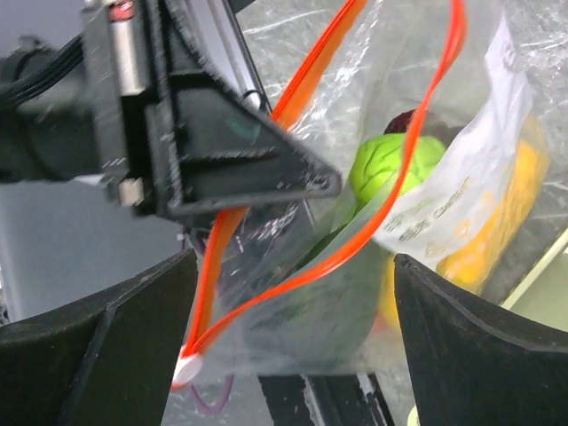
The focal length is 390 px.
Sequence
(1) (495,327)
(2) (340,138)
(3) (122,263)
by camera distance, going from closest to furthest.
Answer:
(1) (495,327), (2) (340,138), (3) (122,263)

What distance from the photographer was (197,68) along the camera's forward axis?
0.577 feet

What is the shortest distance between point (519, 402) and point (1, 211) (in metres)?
0.762

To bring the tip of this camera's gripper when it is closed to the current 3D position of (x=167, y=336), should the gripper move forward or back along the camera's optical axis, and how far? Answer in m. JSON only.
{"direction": "back", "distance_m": 0.027}

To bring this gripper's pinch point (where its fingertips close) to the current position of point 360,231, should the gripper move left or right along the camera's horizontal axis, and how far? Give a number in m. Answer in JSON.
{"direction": "right", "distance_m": 0.034}

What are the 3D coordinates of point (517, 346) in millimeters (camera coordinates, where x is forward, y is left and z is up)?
(59, -38, -21)

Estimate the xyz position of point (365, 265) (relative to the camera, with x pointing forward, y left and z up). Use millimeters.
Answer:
(214, -46, -30)

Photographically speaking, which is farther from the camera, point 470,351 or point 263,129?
point 263,129

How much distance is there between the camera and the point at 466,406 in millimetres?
78

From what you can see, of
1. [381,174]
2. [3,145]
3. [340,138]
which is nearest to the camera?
[3,145]

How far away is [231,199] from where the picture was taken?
0.598 ft

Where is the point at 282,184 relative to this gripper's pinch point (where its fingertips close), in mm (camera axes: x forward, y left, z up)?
(41, 4, 32)

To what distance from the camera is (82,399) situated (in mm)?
79

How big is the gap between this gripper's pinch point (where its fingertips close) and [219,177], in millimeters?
61

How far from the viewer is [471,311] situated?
3.33 inches

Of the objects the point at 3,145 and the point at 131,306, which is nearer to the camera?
the point at 131,306

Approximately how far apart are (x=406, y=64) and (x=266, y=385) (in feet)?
1.212

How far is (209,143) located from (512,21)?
0.332m

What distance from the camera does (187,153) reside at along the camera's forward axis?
18.0 centimetres

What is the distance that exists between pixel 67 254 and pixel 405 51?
0.521m

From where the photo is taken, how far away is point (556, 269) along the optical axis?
1.032ft

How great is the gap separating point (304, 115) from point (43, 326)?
381mm

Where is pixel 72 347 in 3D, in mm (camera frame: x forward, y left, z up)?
(75, 40, -25)

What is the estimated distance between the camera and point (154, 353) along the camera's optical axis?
0.371 ft

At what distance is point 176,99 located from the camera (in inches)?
7.01

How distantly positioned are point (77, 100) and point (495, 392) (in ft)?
0.580

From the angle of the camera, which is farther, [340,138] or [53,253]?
[53,253]
